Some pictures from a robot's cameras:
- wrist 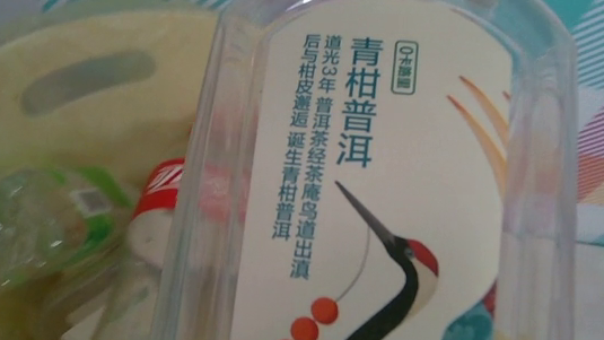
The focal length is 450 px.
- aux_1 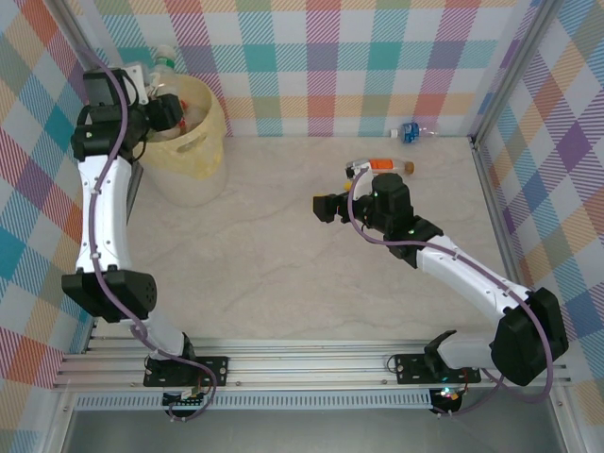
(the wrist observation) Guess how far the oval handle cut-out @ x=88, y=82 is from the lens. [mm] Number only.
288
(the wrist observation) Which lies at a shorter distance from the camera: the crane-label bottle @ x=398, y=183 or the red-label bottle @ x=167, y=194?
crane-label bottle
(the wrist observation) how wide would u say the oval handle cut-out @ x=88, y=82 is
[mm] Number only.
22
